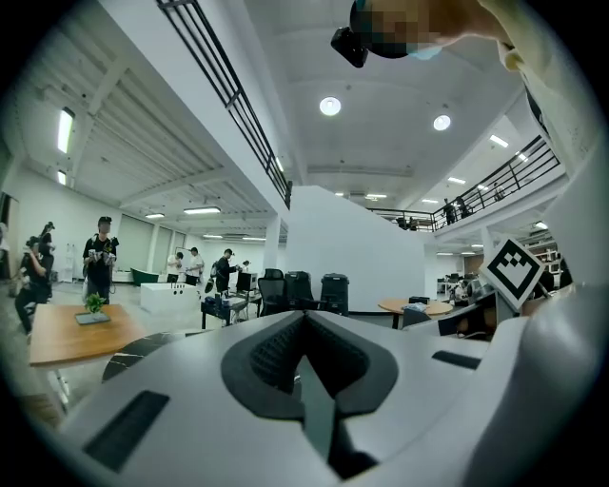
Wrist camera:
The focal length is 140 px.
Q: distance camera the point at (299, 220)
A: 4.38 m
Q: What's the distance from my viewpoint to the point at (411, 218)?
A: 5.45 m
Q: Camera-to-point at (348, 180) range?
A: 5.59 m
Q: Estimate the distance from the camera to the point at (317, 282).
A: 3.80 m
